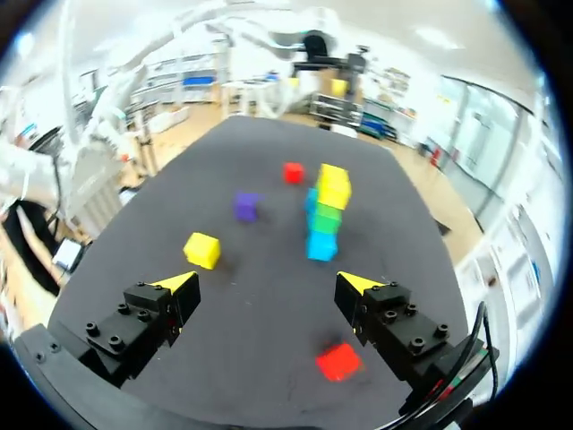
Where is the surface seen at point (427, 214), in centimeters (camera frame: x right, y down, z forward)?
(39.7, 1.6, 37.2)

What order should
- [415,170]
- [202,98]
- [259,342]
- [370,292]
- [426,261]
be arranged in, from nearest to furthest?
[370,292], [259,342], [426,261], [415,170], [202,98]

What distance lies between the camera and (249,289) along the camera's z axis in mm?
210

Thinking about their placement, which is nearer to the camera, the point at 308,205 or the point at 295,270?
the point at 295,270

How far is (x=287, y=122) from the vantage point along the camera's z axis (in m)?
0.698

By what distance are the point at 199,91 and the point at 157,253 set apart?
481.9 centimetres

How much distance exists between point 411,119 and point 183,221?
5.510 meters

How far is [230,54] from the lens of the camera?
3.135 metres

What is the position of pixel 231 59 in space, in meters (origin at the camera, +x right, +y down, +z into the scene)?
(-0.966, -3.372, 3.221)

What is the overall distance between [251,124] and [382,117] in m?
4.501

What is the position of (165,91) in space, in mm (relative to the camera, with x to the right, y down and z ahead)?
(-2910, -3120, 3721)

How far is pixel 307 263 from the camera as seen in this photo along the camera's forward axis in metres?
0.247

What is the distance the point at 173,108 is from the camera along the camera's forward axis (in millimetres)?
2798

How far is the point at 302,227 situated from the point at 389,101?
511.4 centimetres

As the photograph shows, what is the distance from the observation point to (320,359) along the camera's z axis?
5.64 inches

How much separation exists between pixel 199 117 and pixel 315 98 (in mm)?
2394

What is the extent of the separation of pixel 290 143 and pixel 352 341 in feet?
1.658

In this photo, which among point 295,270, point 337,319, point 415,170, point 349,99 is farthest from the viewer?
point 415,170

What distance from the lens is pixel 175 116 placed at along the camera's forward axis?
2655 millimetres

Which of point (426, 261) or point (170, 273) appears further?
point (426, 261)

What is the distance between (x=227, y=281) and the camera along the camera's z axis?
0.703 feet

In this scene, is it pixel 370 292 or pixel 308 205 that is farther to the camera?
pixel 308 205

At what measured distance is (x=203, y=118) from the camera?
2997 millimetres
